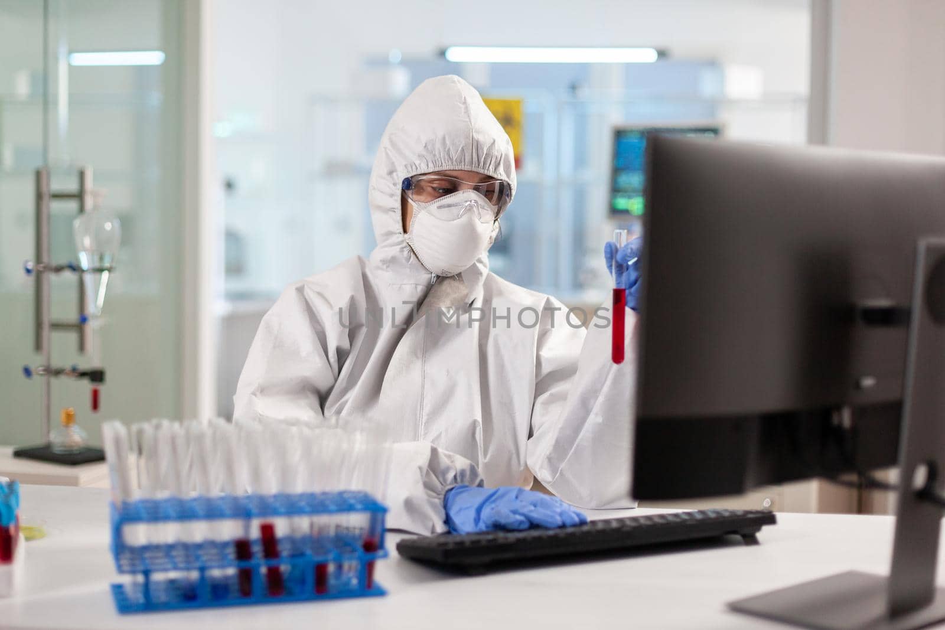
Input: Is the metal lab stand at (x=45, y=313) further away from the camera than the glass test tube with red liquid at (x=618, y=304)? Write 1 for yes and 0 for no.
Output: 1
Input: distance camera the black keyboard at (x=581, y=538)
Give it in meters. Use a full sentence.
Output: Relative to the camera, the black keyboard at (x=581, y=538) sits at a depth of 1.50 m.
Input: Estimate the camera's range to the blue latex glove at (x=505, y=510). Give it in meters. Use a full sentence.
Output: The blue latex glove at (x=505, y=510) appears at a camera distance of 1.53 m.
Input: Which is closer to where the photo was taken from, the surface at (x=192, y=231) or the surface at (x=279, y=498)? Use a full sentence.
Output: When the surface at (x=192, y=231) and the surface at (x=279, y=498) are compared by distance to the camera, the closer is the surface at (x=279, y=498).
